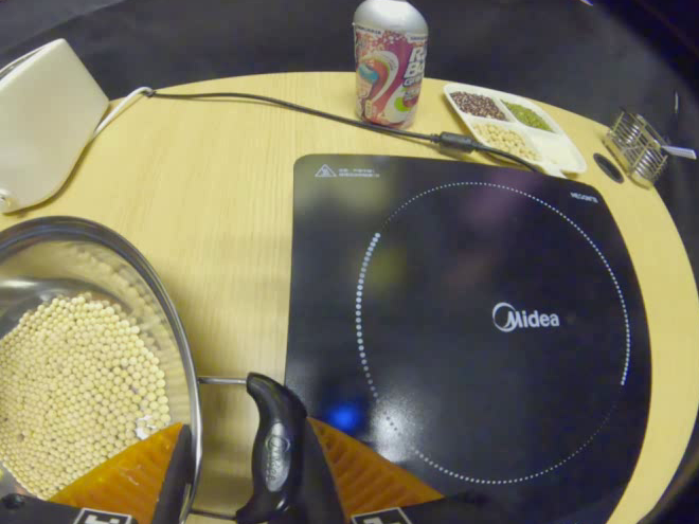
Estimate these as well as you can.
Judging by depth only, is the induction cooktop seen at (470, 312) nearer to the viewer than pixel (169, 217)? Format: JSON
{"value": true}
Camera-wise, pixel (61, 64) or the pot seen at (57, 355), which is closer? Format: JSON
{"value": "pot seen at (57, 355)"}
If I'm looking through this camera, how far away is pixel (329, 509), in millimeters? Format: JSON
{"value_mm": 70}
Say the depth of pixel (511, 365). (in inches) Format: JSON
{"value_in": 6.4}
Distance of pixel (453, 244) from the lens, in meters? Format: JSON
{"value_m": 0.198}
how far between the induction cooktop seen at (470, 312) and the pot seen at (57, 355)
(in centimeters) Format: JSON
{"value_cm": 27.0}
